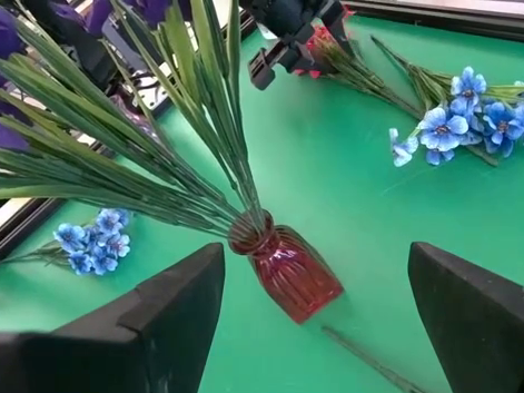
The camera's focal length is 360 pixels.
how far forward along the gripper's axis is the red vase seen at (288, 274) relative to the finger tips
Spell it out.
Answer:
One hundred forty-four millimetres.
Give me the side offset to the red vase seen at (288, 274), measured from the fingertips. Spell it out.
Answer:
Left eight millimetres.
